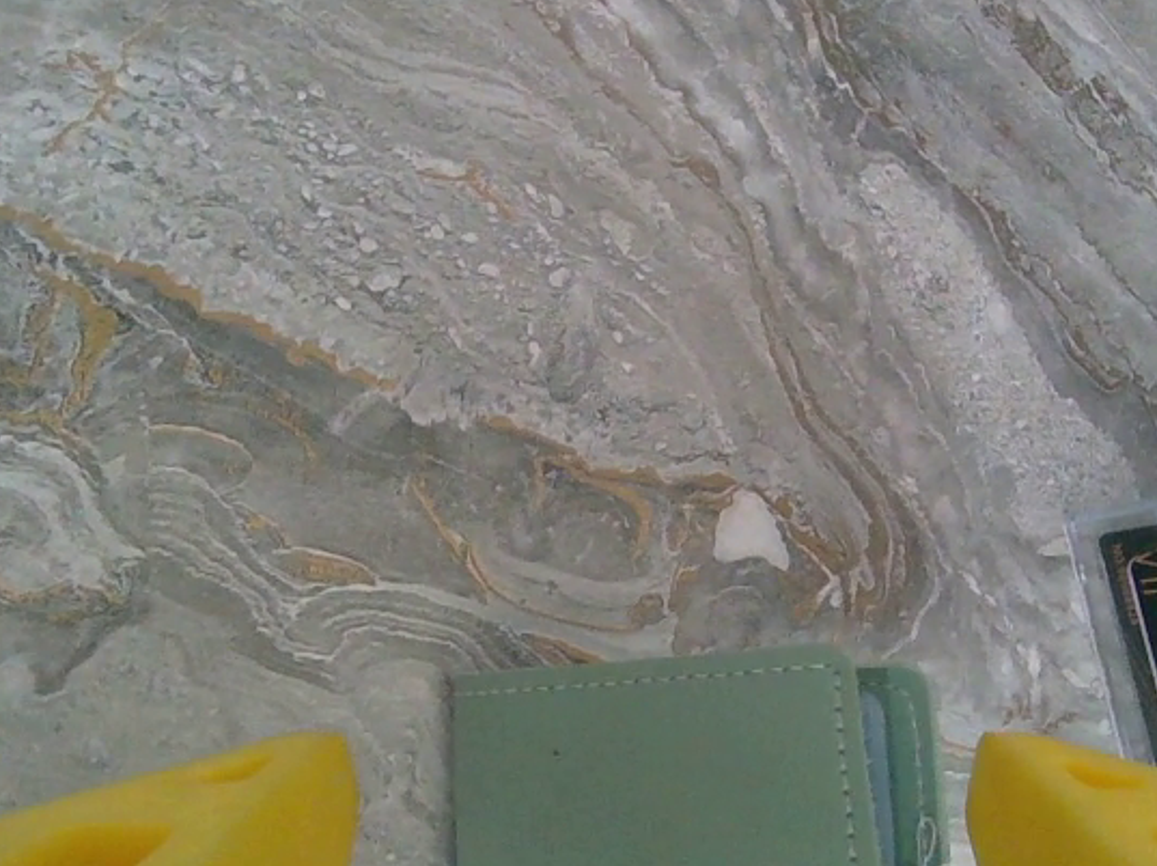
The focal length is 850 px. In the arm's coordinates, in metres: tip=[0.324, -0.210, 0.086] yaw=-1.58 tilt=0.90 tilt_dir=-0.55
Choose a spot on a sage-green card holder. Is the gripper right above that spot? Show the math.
Sage-green card holder: at (666, 815)
Going straight down, the gripper lands at: (456, 754)
Gap right in the image ≈ 0.023 m
Gap up in the image ≈ -0.008 m
Image right, in the arm's axes = (cos(yaw), sin(yaw)) = (cos(-1.58), sin(-1.58)) = (-0.009, -1.000)
Image up, in the arm's axes = (-sin(yaw), cos(yaw)) = (1.000, -0.009)
Move = gap right × image right + gap up × image up = 0.023 × (-0.009, -1.000) + (-0.008) × (1.000, -0.009) = (-0.008, -0.023) m
Goal = tip + move = (0.324, -0.210) + (-0.008, -0.023) = (0.316, -0.233) m
Length of the move = √((-0.008)² + (-0.023)²) = 0.024 m
Lined up (within 0.02 m)? 0.024 ≥ 0.02, so no
